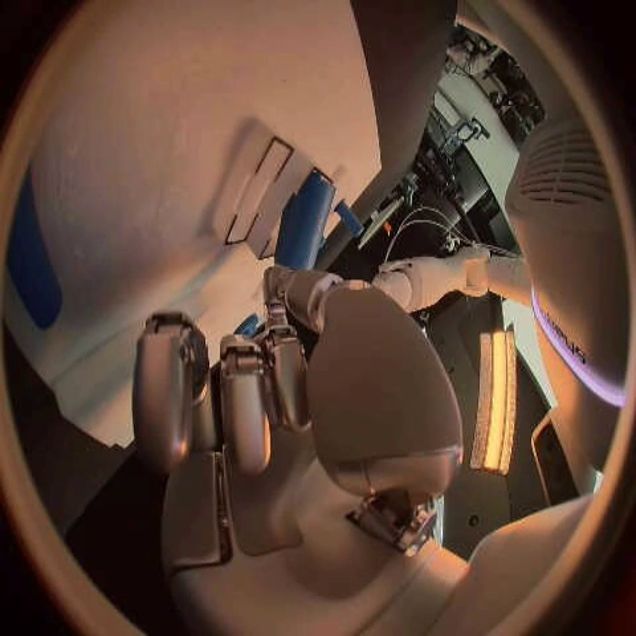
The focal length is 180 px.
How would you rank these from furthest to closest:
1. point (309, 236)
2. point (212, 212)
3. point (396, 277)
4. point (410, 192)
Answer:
point (410, 192) > point (396, 277) > point (309, 236) > point (212, 212)

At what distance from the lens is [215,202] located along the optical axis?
0.079 m

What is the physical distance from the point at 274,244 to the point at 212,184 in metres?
0.061

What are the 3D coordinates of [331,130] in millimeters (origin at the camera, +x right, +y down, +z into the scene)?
(13, -109, 102)

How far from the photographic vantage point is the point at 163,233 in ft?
0.207

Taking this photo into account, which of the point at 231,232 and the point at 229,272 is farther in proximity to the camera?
the point at 229,272

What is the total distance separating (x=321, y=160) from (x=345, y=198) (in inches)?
4.87

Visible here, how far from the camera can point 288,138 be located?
0.083 metres

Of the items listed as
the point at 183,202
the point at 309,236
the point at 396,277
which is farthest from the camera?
the point at 396,277

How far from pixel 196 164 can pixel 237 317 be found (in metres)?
0.202

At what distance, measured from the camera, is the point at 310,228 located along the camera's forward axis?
111mm

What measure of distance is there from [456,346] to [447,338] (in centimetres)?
20.3

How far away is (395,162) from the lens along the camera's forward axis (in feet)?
1.005

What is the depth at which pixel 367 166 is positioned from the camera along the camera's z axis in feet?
0.678

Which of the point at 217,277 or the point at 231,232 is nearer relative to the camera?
the point at 231,232

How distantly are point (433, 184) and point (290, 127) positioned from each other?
69.8 cm

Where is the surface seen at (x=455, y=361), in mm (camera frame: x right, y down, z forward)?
(2020, 480, 2071)

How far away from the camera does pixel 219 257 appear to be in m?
0.116

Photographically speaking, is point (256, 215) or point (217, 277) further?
point (217, 277)

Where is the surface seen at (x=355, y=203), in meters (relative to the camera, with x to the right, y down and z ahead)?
(0.083, -0.184, 0.321)

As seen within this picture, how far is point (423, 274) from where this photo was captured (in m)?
0.409

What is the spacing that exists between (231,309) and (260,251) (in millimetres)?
104

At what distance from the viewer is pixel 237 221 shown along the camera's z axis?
88 millimetres
